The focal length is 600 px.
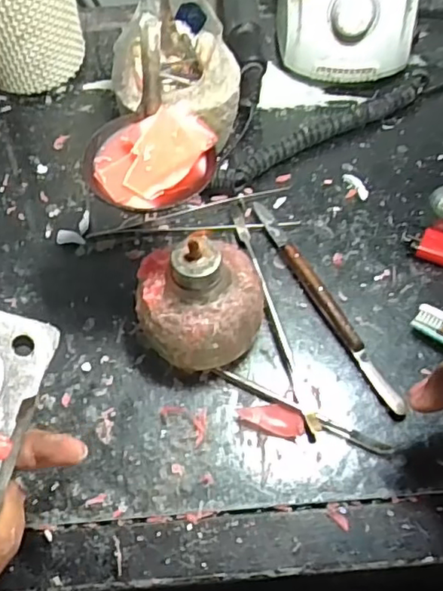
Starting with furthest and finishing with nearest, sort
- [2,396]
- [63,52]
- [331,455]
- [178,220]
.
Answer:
[63,52], [178,220], [331,455], [2,396]

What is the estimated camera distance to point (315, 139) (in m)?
0.45

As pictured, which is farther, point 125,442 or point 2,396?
point 125,442

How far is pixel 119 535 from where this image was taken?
1.076ft

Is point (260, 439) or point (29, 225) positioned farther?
point (29, 225)

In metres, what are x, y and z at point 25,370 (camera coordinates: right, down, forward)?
(-0.094, 0.036, 0.284)

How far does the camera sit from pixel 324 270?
0.41 m

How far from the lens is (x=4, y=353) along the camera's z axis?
0.933ft

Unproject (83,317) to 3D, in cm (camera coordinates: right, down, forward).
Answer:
(-9.2, 1.5, 39.2)

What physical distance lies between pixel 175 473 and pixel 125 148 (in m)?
0.19

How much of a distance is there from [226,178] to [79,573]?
0.895ft

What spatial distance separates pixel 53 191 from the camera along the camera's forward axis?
1.450 feet

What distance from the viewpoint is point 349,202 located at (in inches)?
17.13

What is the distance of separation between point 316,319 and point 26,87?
0.30 meters

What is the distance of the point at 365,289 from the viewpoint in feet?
1.31

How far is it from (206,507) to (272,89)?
335mm

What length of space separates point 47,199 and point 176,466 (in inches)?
8.69

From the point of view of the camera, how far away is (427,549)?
0.32m

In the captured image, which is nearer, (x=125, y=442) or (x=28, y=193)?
(x=125, y=442)

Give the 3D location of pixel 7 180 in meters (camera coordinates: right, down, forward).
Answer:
(-0.163, -0.087, 0.450)

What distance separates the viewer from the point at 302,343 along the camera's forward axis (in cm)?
38.2

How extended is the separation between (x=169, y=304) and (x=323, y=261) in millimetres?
127

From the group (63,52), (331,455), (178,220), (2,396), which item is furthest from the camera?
(63,52)
